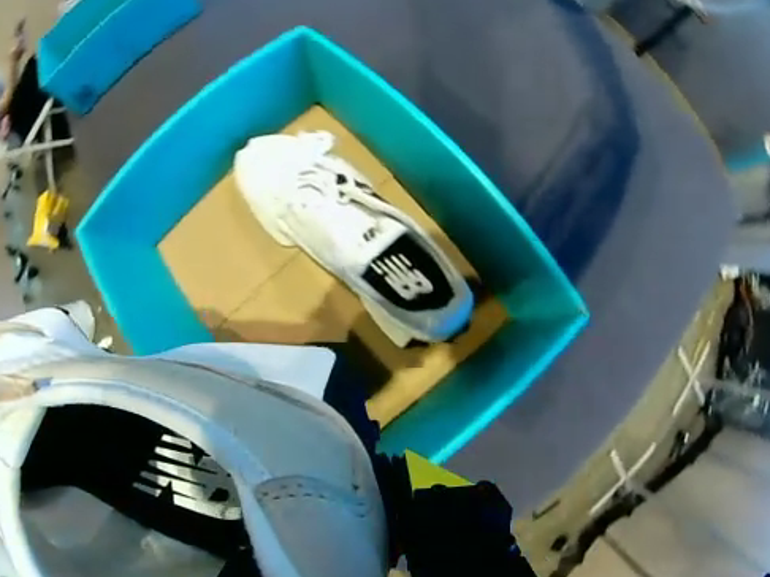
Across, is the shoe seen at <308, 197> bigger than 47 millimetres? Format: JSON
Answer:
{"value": true}
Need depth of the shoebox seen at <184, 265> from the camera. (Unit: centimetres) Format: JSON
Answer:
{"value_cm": 35.5}
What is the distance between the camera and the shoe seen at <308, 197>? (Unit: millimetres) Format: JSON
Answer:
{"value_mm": 271}
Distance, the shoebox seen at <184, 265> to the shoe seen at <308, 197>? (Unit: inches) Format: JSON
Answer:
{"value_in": 7.8}
